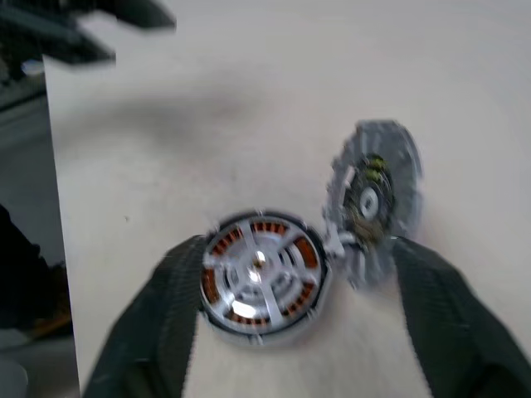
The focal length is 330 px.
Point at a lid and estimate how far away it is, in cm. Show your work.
Position in the image: (373, 202)
Edge pixels: (357, 288), (388, 120)
Span in the image = √((388 - 357)² + (288 - 120)²) = 171 px
Real span ≈ 8.8 cm
Depth = focal length · real span / span in the image = 330 · 8.8 / 171 = 17.0 cm
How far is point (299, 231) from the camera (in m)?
0.214
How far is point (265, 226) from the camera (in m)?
0.219
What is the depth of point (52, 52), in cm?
18.7
